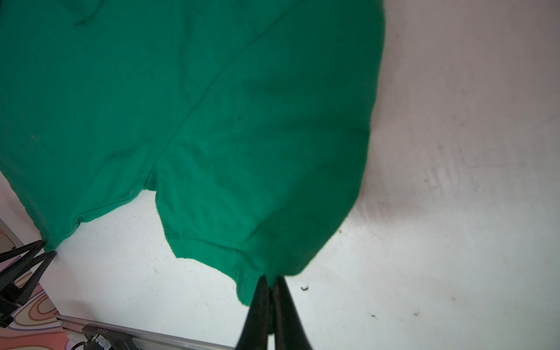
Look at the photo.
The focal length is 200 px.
(1) How far is the spot at (268, 98) from me, looking through this camera?
Solution: 11.2 centimetres
(2) which of the spot at (73, 64) and the spot at (115, 281) does the camera see from farther away
Solution: The spot at (115, 281)
(3) Say the depth of the spot at (107, 274).
Solution: 30.5 centimetres
(4) I'd like the distance from the camera to the spot at (327, 229).
Solution: 12.9 centimetres
(5) Range to the spot at (477, 192)?
Solution: 9.2 centimetres
(6) What's the range from the camera to the spot at (201, 254)?
Solution: 18.1 centimetres
(7) Estimate the distance that separates the spot at (268, 98) and the spot at (477, 192).
Solution: 11.2 centimetres
